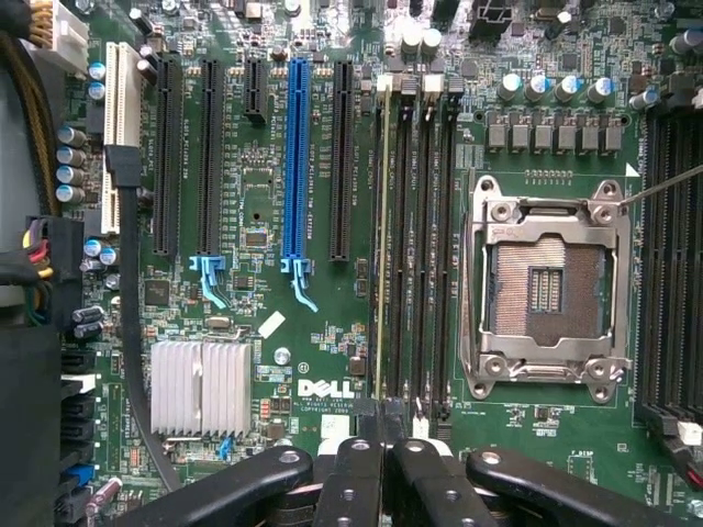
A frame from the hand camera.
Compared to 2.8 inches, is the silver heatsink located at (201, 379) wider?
no
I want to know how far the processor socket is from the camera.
Its depth is about 7.7 inches.
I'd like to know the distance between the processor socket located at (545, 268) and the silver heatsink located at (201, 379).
Roughly 6.5 inches.
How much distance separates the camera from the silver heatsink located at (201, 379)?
Close to 7.8 inches.
